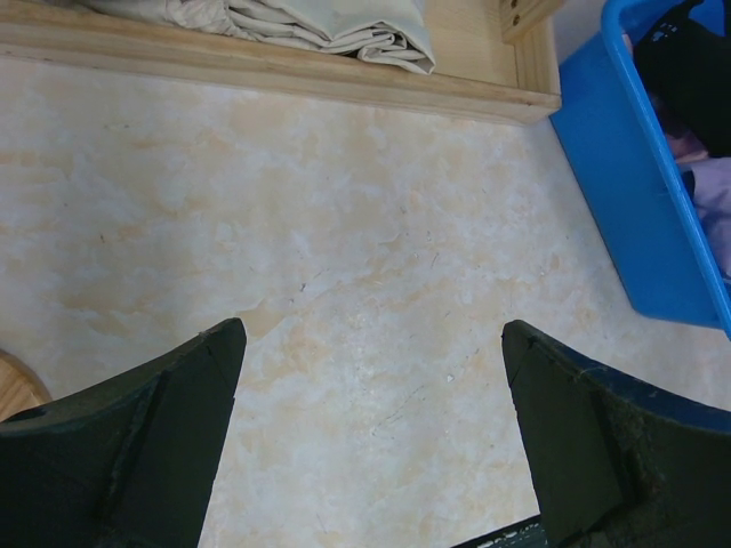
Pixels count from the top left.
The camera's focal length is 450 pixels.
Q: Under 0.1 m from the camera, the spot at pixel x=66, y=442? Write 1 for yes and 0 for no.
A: 1
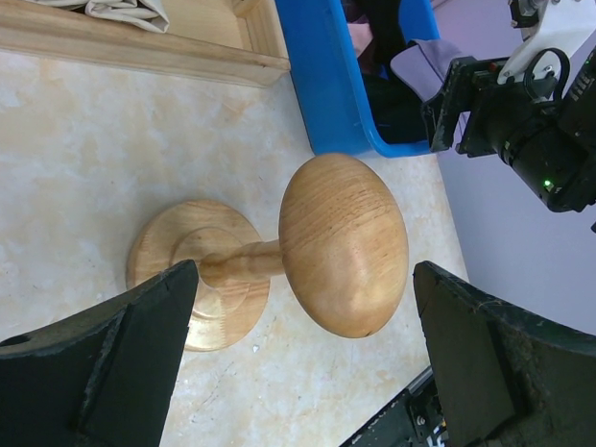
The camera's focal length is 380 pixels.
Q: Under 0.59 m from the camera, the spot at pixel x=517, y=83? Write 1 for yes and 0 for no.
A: 1
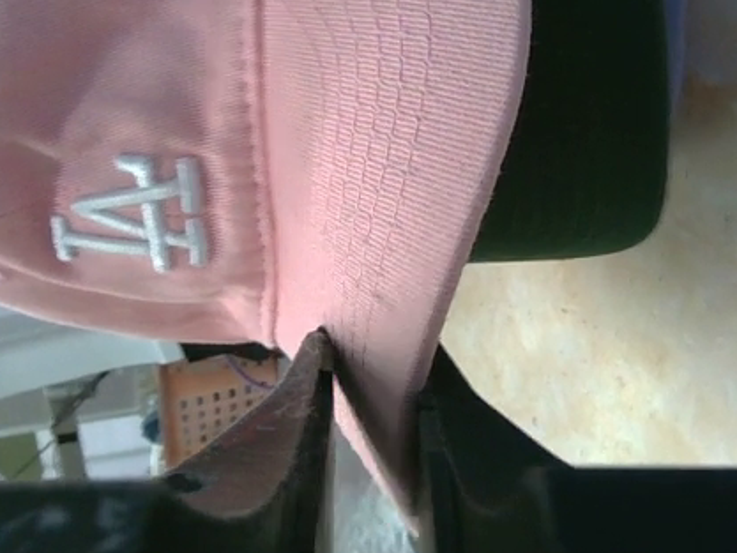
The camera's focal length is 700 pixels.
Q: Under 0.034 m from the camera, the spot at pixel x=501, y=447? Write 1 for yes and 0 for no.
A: 0
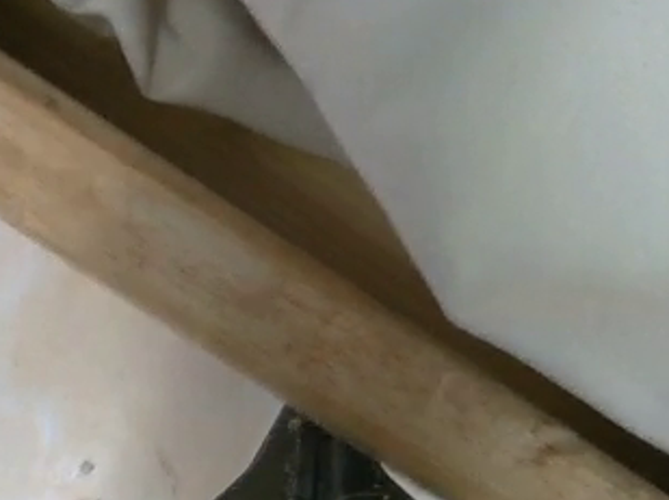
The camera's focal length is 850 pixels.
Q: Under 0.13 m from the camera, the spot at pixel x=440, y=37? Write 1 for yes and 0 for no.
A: 1
